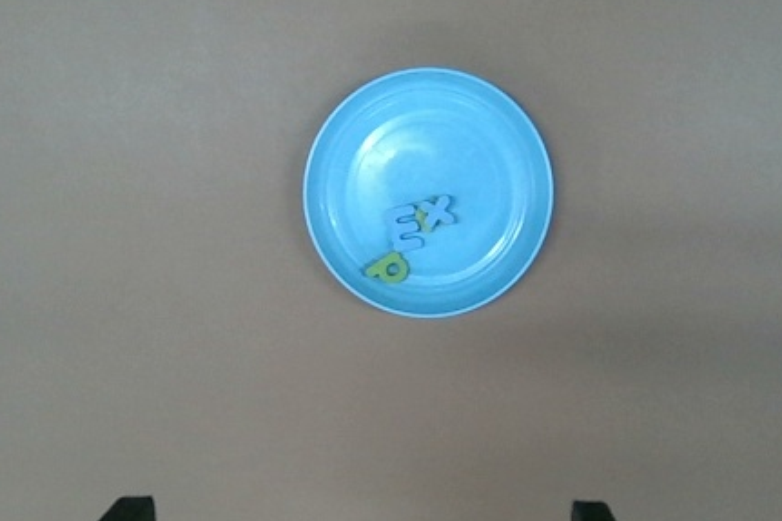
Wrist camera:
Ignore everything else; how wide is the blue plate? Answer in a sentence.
The true width of the blue plate is 0.201 meters.
